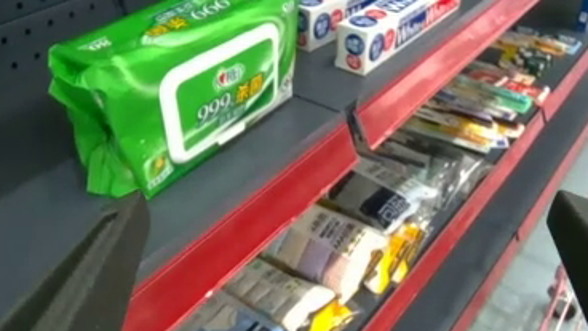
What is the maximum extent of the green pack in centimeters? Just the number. 18.4
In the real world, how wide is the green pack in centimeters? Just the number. 11.0
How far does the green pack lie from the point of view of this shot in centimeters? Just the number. 34.2
